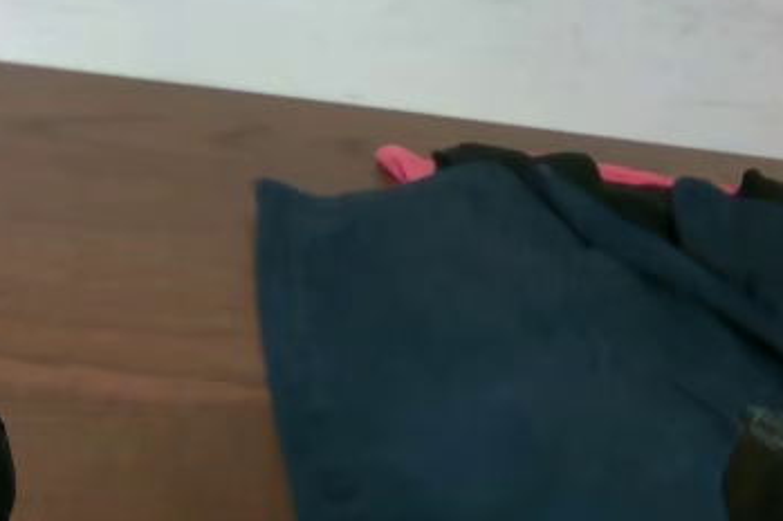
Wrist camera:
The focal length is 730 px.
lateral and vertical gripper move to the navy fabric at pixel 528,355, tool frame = 3.1 inches to the right, then 5.6 inches down.
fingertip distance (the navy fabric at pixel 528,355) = 10.9 inches.
